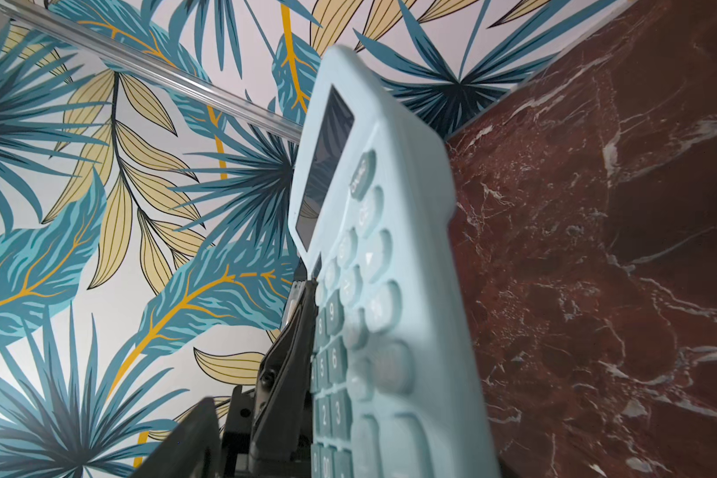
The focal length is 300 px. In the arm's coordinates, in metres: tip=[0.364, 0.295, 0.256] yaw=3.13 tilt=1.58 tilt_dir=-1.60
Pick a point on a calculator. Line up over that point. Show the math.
Calculator: at (377, 305)
Where the gripper would land: right of the image
Error right in the image ≈ 0.046 m, ignoring height (the point only appears left of the landing spot because of the viewpoint)
Error up in the image ≈ -0.007 m
Image right, in the arm's axes = (cos(yaw), sin(yaw)) = (cos(3.13), sin(3.13)) = (-1.000, 0.012)
Image up, in the arm's axes = (-sin(yaw), cos(yaw)) = (-0.012, -1.000)
Move = error right × image right + error up × image up = 0.046 × (-1.000, 0.012) + (-0.007) × (-0.012, -1.000) = (-0.046, 0.008) m
New position = tip + move = (0.364, 0.295) + (-0.046, 0.008) = (0.318, 0.303) m
Length of the move = √((-0.046)² + 0.008²) = 0.047 m
Lined up to begin with (within 0.02 m)? 0.047 ≥ 0.02, so no
